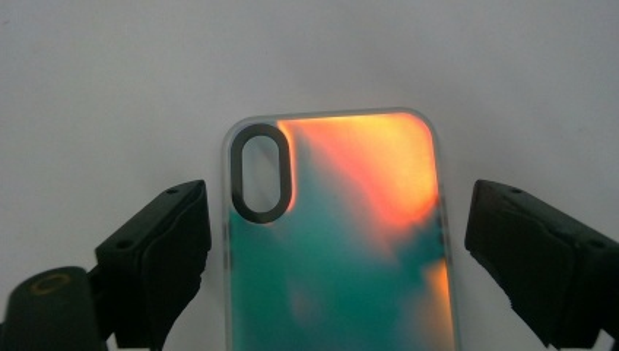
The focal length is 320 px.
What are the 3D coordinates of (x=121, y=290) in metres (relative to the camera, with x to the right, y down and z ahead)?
(-0.035, 0.022, 0.060)

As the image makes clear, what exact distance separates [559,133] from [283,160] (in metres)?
0.107

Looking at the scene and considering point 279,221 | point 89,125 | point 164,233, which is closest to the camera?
point 164,233

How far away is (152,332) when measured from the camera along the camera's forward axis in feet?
0.207

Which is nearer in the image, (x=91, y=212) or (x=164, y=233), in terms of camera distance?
(x=164, y=233)

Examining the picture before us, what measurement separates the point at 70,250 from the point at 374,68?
5.16 inches

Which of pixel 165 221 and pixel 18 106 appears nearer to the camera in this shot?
pixel 165 221

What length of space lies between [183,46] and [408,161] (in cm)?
9.6

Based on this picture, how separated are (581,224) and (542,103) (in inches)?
2.97

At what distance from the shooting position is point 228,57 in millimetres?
122

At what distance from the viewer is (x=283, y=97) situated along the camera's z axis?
12.1 centimetres

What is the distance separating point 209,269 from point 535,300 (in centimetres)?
9.5

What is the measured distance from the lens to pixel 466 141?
12.1cm

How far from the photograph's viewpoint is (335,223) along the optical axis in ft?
0.294

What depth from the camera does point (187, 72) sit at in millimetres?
121

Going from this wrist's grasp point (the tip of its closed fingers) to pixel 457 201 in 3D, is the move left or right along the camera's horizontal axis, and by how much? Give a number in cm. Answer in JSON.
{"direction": "right", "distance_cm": 4.7}

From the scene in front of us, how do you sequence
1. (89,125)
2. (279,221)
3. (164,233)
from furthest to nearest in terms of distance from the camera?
1. (89,125)
2. (279,221)
3. (164,233)

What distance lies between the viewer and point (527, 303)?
72 mm

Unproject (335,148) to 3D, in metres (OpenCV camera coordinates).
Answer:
(0.009, -0.009, 0.110)

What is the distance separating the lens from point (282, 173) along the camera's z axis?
110mm

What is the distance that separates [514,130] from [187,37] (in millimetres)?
132

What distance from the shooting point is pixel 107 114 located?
0.390 ft

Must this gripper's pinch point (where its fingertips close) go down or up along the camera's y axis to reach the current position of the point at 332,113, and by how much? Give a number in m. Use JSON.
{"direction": "up", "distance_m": 0.030}

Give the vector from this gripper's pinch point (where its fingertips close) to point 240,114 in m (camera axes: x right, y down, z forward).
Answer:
(-0.035, -0.029, 0.008)

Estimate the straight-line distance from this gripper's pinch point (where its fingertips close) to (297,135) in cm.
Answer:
2.4

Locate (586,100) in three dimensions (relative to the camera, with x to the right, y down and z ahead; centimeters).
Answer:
(10.9, -2.9, 12.3)

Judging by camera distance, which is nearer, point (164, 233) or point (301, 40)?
point (164, 233)
